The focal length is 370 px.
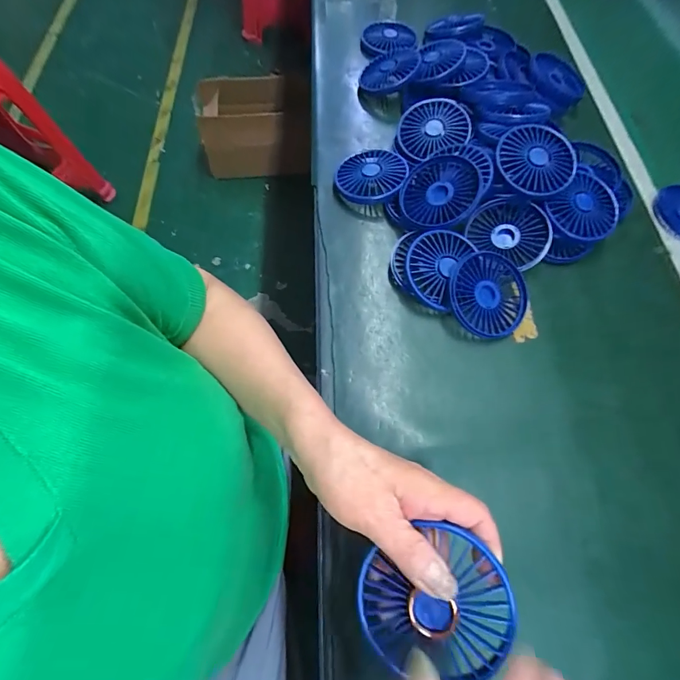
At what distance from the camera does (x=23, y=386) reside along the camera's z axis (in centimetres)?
15.9

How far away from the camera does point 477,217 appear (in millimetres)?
421

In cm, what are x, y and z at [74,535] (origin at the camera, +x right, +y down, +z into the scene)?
(-11.9, 8.7, 16.6)

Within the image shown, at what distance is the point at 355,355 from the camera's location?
1.204 ft

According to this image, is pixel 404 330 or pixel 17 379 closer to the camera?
pixel 17 379

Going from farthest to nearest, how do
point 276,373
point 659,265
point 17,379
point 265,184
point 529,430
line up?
point 265,184
point 659,265
point 529,430
point 276,373
point 17,379

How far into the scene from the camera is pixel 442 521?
22.1 cm

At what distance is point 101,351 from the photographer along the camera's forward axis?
194 millimetres

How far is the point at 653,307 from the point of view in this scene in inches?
15.62

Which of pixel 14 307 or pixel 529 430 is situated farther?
pixel 529 430

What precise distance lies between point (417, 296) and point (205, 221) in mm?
1284

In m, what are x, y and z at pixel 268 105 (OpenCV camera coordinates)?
(-0.223, -0.730, 1.156)

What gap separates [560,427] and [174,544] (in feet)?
1.089

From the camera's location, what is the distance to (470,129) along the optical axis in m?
0.453

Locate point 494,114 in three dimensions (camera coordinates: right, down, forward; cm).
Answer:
(18.4, -26.9, 44.3)

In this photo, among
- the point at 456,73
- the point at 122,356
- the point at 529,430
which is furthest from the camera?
the point at 456,73

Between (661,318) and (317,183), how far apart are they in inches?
16.16

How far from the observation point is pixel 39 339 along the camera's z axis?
16.9 cm

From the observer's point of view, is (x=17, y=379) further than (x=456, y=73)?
No

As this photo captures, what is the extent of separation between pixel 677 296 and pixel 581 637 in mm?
352

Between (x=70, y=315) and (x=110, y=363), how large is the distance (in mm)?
31

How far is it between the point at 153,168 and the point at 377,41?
1070 millimetres

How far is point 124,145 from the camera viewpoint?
4.855 feet
